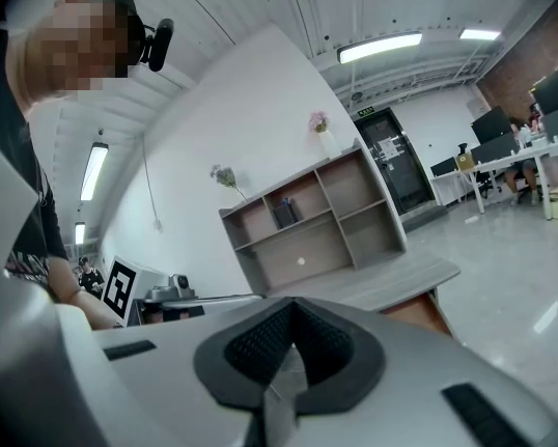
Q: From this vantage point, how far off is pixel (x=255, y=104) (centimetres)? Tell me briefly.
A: 94.4 cm, roughly.
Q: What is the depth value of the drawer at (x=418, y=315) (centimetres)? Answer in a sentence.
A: I'd estimate 36.6 cm.
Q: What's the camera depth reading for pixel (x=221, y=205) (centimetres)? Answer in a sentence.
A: It's about 111.2 cm away.
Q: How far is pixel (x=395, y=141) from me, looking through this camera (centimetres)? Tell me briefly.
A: Somewhere near 262.6 cm.
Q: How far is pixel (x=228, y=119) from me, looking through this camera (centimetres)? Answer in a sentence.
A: Its depth is about 103.2 cm.
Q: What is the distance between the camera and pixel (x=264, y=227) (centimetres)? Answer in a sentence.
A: It's about 98.8 cm away.
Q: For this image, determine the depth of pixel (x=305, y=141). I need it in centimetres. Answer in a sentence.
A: I'd estimate 85.4 cm.
